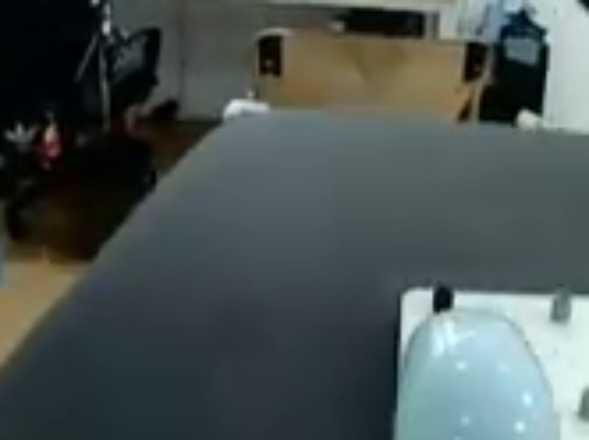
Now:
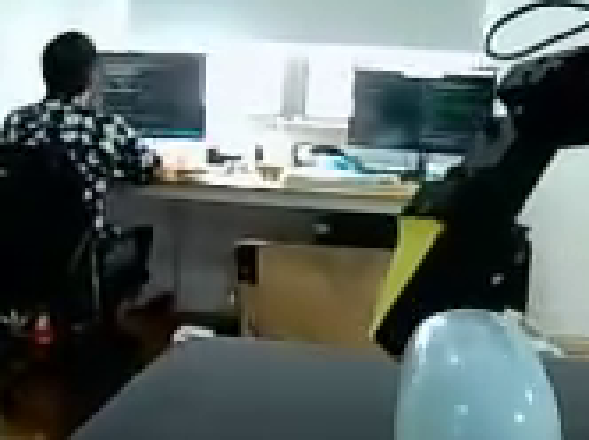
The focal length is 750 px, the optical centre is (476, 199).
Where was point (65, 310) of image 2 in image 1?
[73, 120]
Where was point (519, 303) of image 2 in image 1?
[536, 105]
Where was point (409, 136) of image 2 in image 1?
out of view
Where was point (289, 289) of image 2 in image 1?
[317, 80]
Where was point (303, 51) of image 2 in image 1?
out of view
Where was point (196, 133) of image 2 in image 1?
out of view
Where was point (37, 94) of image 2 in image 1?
out of view
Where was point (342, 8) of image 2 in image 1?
out of view
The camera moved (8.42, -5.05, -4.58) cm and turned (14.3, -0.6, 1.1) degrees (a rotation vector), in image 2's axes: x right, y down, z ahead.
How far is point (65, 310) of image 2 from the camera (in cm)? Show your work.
Match in image 1: (73, 120)
Lens distortion: too large to triangulate
Depth by eye ≈ 190.6 cm
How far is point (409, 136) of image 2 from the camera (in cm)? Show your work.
Match in image 1: out of view, so can't triangulate
Depth by eye ≈ 280.7 cm
